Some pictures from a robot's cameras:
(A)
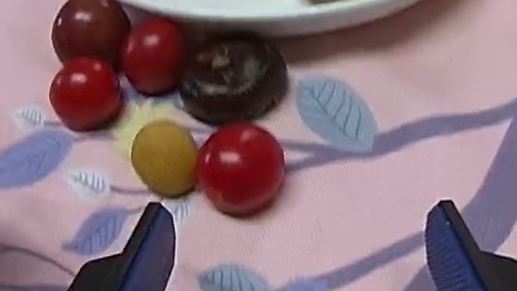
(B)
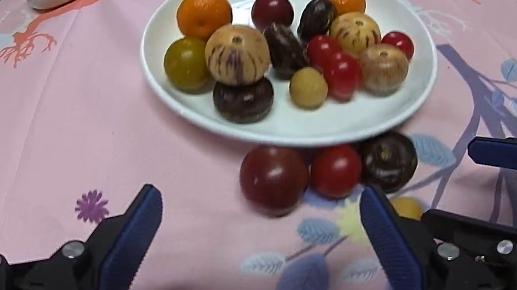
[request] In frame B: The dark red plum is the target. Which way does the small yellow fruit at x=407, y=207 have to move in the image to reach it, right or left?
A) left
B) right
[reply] A)
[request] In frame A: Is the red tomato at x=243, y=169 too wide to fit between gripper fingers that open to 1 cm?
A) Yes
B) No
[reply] A)
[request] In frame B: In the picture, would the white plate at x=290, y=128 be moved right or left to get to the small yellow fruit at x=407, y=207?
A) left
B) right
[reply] B)
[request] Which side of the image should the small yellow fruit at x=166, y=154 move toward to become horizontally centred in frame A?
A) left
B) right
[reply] B)
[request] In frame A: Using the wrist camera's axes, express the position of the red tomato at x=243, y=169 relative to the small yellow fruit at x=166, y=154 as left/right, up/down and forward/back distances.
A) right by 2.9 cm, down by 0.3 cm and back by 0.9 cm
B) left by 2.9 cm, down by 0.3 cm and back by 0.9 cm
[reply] A)
